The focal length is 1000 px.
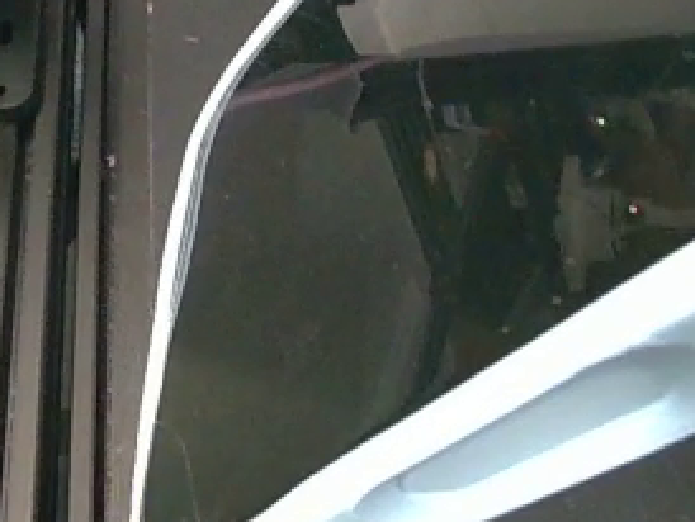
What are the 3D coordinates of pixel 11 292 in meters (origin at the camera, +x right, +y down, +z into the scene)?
(-0.137, 0.013, 0.391)

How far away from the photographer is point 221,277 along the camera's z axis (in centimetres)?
11.0

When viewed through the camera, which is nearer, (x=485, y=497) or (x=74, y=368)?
(x=485, y=497)

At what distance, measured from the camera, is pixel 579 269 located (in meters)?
0.07

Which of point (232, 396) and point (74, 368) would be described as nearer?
point (232, 396)

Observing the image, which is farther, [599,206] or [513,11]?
[513,11]

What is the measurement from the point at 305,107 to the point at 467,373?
0.05m

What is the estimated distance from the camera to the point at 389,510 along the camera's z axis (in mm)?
73

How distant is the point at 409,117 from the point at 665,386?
0.04 m

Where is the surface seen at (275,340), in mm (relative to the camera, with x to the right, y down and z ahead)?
(-7, 8, 94)

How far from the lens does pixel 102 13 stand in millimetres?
469

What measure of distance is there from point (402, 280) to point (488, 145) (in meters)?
0.01

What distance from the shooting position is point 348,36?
0.11 meters

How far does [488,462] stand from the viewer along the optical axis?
0.07 m

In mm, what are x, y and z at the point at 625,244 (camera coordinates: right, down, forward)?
(17, -1, 63)

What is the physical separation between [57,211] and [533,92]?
14.20 inches

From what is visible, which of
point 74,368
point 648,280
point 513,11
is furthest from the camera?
point 74,368

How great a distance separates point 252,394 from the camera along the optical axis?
9.3 cm

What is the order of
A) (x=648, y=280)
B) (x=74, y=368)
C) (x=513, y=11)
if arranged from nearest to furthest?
1. (x=648, y=280)
2. (x=513, y=11)
3. (x=74, y=368)

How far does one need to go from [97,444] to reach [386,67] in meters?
0.29

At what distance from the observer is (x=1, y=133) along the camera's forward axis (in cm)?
42.9

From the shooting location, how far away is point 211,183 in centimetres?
12.4
